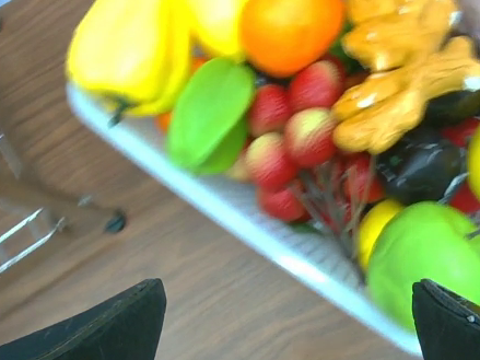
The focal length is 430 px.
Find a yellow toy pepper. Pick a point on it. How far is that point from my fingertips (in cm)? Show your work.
Where the fingertips would meet: pixel (285, 288), depth ≈ 14.9 cm
Yellow toy pepper: pixel (129, 55), depth ≈ 27.6 cm
Ahead = object depth - fingertip depth = 27.6 - 14.9 = 12.7 cm
Right of the fingertips ≈ -10.2 cm
Down from the fingertips ≈ -13.5 cm
Straight-line distance = √(ahead² + right² + down²) = √(12.7² + (-10.2)² + (-13.5)²) = 21.2 cm
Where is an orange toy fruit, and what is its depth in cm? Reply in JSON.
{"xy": [292, 21], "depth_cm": 27.1}
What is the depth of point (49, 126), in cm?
43.2
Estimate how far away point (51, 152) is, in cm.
42.8
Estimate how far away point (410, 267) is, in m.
0.240
